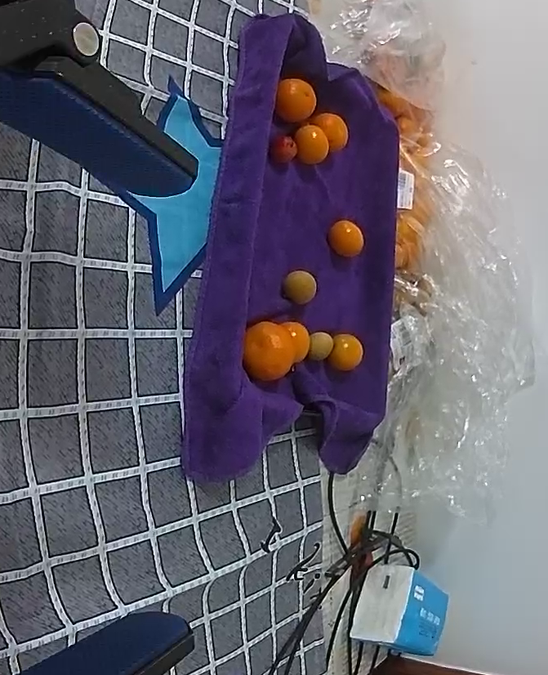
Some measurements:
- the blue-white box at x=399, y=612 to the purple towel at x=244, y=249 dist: 388 mm.
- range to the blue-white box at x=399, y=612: 451 mm.
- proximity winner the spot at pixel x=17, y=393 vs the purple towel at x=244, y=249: The spot at pixel x=17, y=393.
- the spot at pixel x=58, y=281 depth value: 270 mm.
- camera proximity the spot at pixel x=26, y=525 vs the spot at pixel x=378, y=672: The spot at pixel x=26, y=525.
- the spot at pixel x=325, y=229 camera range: 467 mm.
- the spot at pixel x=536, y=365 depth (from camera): 540 mm.
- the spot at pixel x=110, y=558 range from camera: 274 mm.
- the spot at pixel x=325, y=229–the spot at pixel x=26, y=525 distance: 355 mm.
